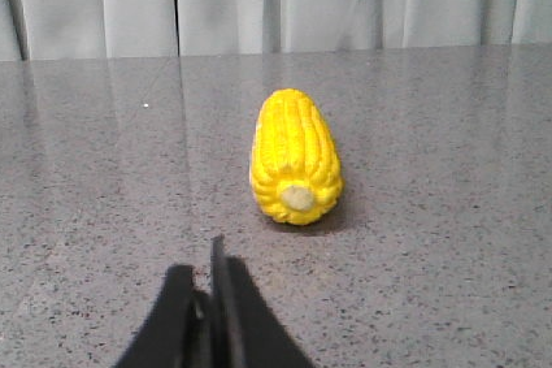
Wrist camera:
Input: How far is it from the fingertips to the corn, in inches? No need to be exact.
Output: 9 inches
